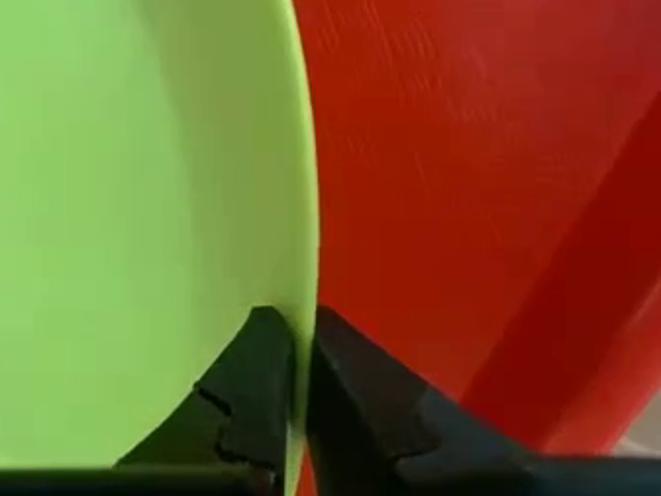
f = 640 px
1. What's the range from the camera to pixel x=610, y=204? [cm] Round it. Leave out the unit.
13
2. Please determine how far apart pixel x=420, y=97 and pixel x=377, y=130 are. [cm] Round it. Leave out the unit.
1
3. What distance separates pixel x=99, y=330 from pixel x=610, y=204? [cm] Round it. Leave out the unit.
11
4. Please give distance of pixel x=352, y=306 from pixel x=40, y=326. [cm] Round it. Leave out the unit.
8
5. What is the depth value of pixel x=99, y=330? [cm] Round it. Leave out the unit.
14
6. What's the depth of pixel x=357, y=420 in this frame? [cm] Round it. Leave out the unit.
7
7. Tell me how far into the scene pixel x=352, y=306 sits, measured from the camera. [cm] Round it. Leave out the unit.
15
